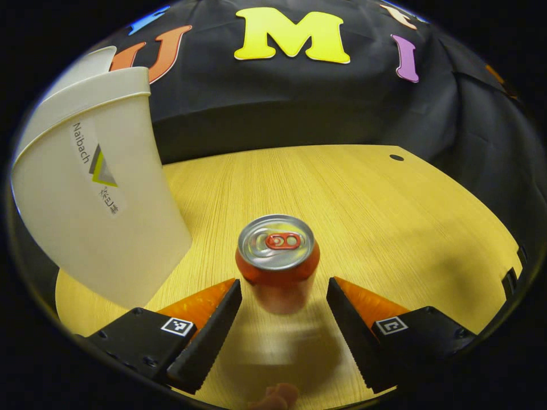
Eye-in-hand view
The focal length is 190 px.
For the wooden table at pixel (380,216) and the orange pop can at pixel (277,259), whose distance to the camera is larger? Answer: The wooden table is further.
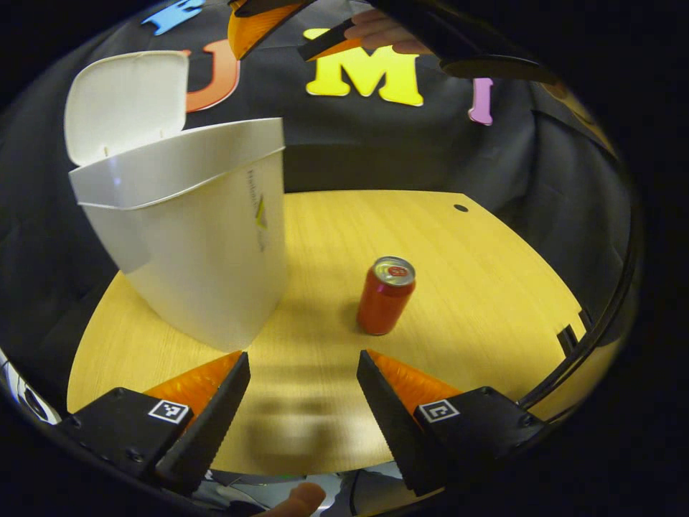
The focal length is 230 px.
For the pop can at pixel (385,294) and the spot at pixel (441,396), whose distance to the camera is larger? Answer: The pop can at pixel (385,294) is further.
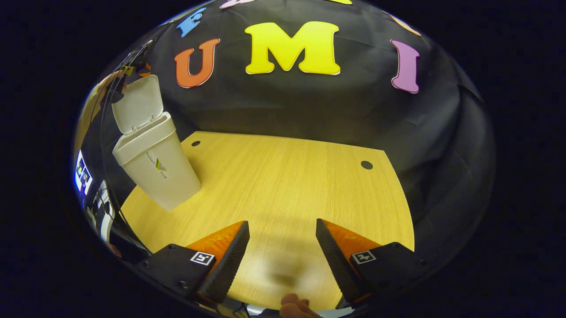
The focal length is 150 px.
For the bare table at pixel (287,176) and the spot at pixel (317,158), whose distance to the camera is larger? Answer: The spot at pixel (317,158) is further.
